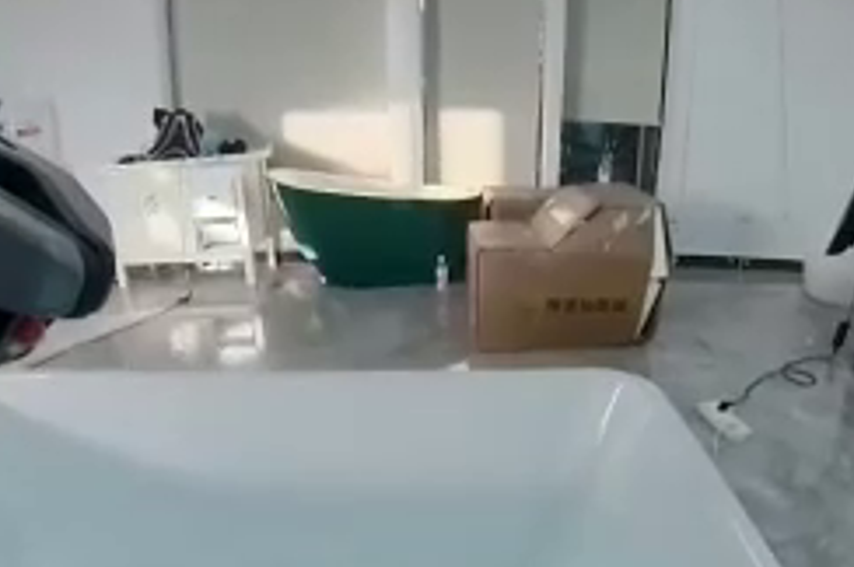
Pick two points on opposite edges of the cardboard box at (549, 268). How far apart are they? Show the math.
True size ≈ 84.3 cm
Opposite edges: (470, 272), (666, 264)
Apparent size = √((666 − 470)² + (272 − 264)²) = 196 px
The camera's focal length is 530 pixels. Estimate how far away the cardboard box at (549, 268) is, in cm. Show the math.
Depth = focal length × true size / apparent size = 530 × 84.3 / 196 = 228.0 cm
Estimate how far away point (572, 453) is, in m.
0.893
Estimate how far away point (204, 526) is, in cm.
88.6
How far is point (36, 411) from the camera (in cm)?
84.7
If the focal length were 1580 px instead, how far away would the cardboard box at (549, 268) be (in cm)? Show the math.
Depth = focal length × true size / apparent size = 1580 × 84.3 / 196 = 679.6 cm
